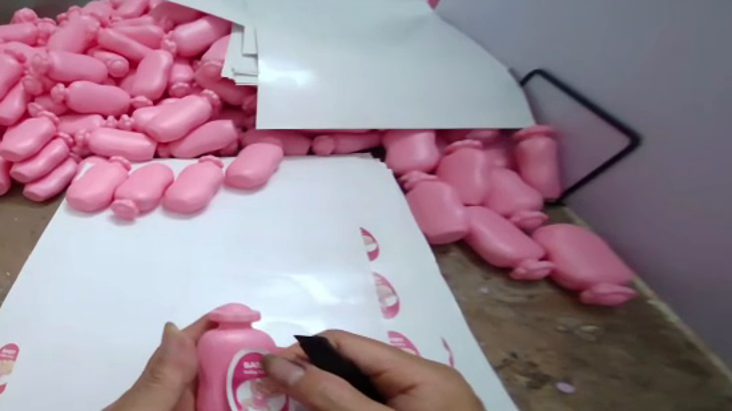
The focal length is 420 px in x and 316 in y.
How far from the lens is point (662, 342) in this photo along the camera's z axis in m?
0.414

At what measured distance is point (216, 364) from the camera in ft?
0.625

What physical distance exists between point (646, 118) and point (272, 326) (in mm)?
341

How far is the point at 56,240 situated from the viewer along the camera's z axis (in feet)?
0.923

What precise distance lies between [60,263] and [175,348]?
7.14 inches

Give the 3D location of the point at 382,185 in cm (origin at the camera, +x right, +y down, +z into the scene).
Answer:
(1.2, -2.4, 45.8)

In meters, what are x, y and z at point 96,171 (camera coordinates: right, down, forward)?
(-0.226, -0.052, 0.344)

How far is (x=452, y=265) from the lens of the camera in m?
0.424

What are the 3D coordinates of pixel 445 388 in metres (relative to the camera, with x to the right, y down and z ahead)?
(0.030, 0.093, 0.190)

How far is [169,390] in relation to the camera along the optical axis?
0.148m

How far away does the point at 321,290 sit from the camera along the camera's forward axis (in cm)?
32.8

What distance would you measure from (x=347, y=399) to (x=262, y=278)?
162 millimetres

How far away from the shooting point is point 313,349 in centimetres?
18.6

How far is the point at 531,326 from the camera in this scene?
390 mm

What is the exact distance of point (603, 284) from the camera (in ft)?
1.360

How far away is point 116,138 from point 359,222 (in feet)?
0.835

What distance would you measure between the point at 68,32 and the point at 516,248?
0.521 meters

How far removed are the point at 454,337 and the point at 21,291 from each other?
30.8 centimetres
